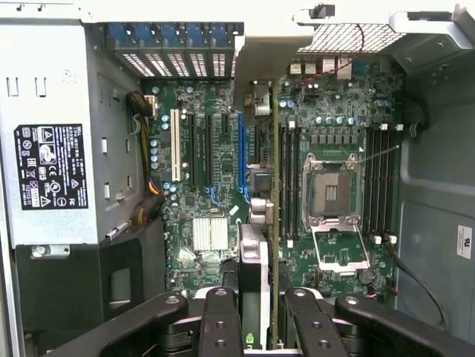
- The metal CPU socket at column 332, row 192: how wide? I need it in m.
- 0.048 m
